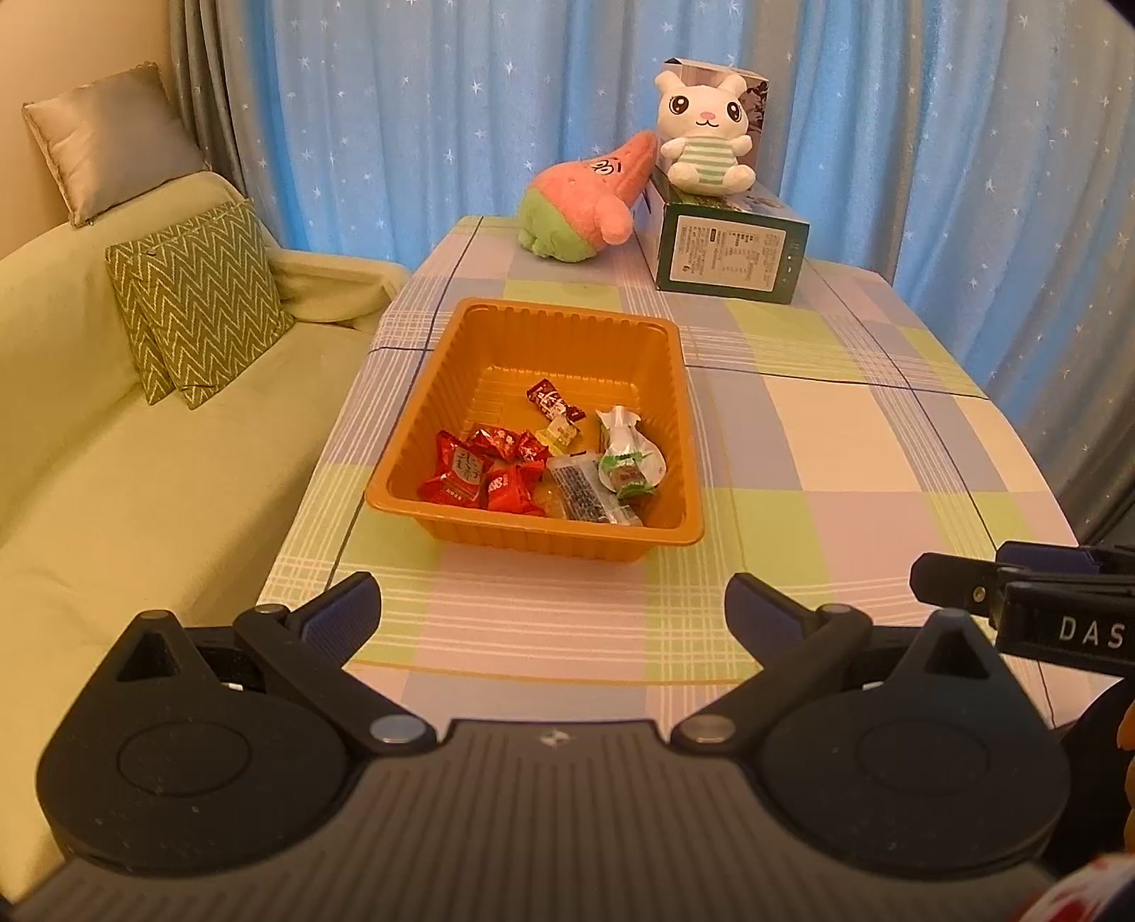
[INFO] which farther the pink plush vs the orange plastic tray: pink plush
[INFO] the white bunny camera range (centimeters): 56.8
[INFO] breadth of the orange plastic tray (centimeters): 21.5
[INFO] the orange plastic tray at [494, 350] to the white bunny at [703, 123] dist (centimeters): 40.8
